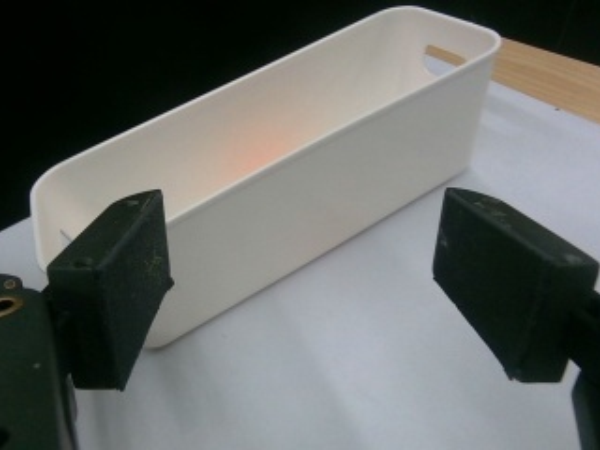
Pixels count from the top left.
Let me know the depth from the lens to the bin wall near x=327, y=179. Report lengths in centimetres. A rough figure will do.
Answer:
approx. 23 centimetres
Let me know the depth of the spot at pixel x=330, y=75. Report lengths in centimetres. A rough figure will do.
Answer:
approx. 30 centimetres
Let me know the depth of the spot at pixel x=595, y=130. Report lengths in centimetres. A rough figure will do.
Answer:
approx. 32 centimetres
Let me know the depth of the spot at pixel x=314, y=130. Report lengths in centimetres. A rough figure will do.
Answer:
approx. 32 centimetres
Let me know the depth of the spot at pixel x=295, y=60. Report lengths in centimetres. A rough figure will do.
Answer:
approx. 28 centimetres
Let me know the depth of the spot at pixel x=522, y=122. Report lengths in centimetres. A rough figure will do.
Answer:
approx. 33 centimetres
